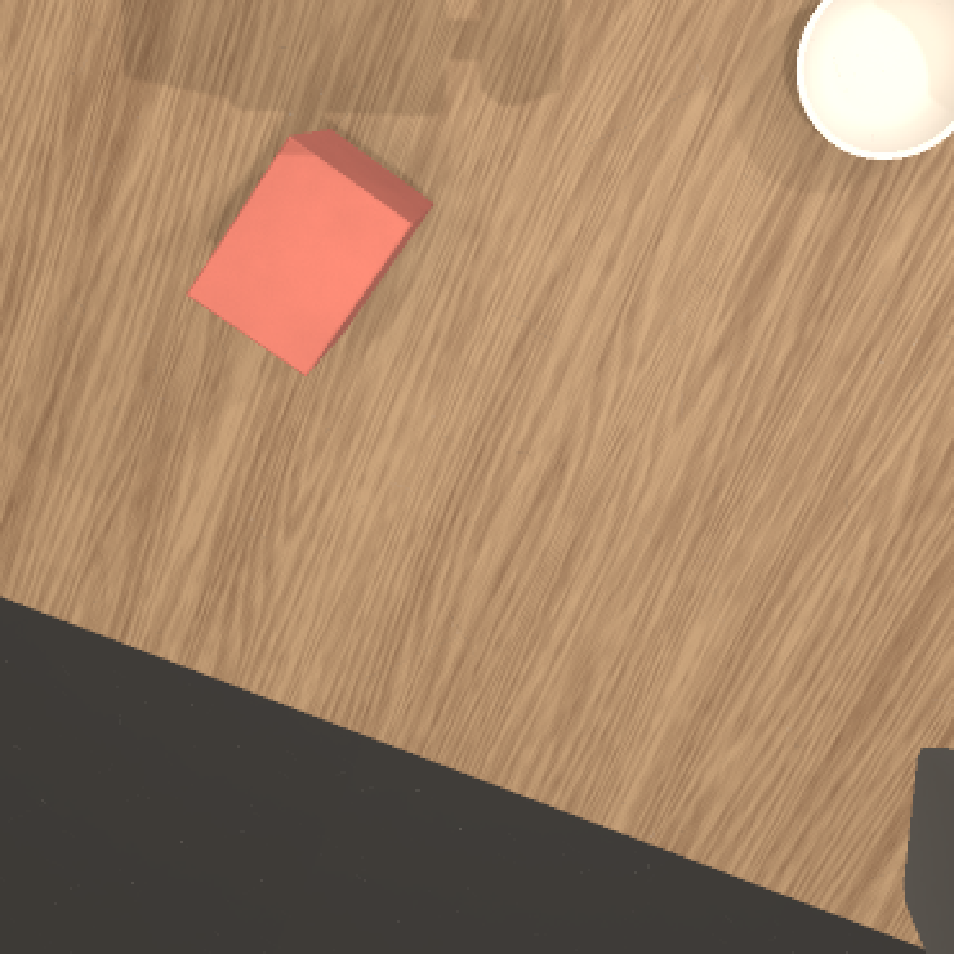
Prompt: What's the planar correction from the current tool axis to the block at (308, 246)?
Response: left: 3.0in, up: 1.1in

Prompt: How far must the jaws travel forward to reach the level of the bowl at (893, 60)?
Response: about 14.0in

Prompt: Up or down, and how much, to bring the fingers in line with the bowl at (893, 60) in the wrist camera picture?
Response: up: 4.1in

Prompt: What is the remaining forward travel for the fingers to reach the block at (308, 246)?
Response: about 11.6in

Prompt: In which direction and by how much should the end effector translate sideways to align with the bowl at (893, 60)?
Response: right: 6.5in

